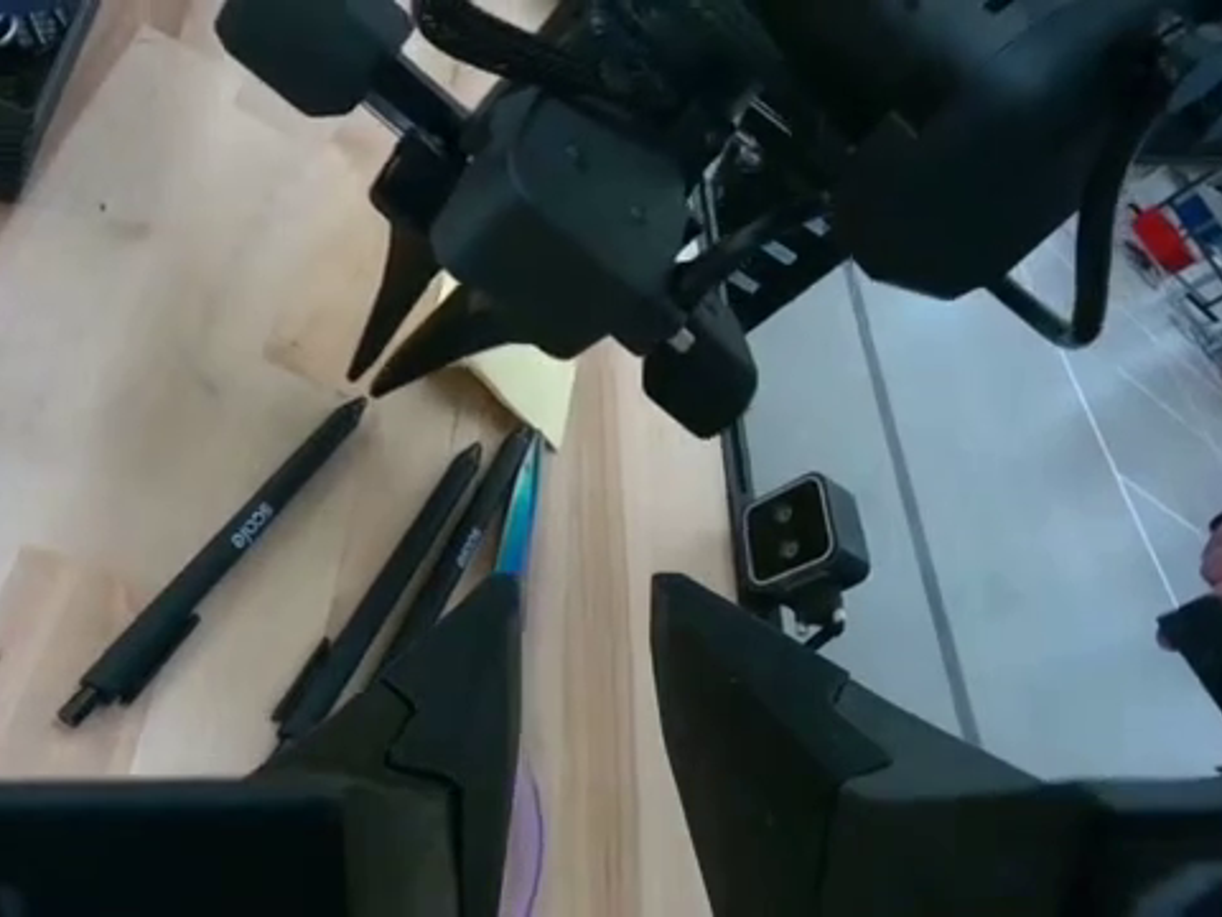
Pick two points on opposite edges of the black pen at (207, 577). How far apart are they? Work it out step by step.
Real size ≈ 13.9 cm
Edge pixels: (73, 725), (365, 405)
Size in pixels = √((365 - 73)² + (725 - 405)²) = 433 px
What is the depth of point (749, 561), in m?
0.37
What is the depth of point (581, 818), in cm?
27.4
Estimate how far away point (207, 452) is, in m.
0.26
